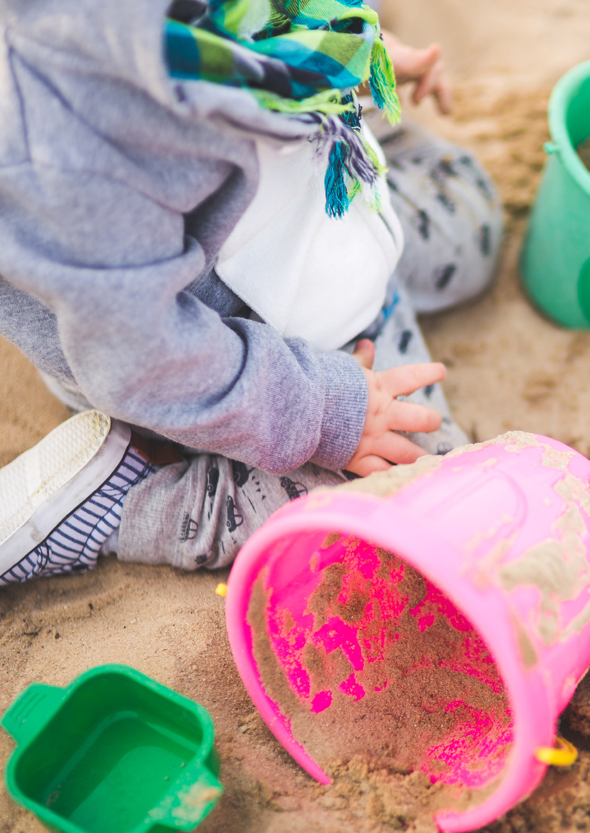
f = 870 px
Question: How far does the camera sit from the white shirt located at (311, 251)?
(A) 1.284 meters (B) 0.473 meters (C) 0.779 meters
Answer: (B) 0.473 meters

